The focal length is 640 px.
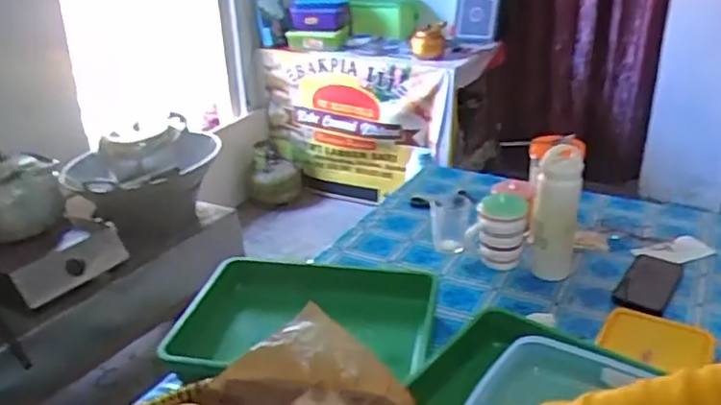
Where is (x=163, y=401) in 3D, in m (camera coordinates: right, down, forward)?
(-0.198, 0.200, 0.639)

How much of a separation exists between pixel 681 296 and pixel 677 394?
70.8 centimetres

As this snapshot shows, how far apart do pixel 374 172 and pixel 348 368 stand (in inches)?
83.68

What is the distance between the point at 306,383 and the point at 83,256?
1024 millimetres

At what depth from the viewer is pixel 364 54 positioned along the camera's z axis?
254.4 cm

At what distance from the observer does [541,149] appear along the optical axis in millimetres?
1154

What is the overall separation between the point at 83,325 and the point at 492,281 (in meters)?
0.980

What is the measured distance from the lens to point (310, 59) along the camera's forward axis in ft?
8.799

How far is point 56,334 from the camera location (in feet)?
4.682

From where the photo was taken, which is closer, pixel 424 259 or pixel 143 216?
pixel 424 259

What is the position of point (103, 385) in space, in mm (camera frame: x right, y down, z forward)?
(-756, 538, 1870)

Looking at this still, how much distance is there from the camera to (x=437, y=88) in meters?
2.402

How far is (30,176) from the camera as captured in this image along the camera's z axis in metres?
1.494

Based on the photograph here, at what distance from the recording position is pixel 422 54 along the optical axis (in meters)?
2.447

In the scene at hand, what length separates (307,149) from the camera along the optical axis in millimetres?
2841

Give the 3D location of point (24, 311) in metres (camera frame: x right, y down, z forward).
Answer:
(-0.737, 0.239, 1.396)

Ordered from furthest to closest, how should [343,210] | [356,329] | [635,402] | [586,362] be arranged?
1. [343,210]
2. [356,329]
3. [586,362]
4. [635,402]

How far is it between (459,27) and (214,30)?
105.2 cm

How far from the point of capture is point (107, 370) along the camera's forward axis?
6.090ft

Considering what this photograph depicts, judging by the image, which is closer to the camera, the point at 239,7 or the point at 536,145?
the point at 536,145

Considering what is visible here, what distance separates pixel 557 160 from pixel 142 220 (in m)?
1.118

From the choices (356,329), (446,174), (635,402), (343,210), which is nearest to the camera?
(635,402)

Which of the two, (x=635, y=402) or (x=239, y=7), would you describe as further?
(x=239, y=7)
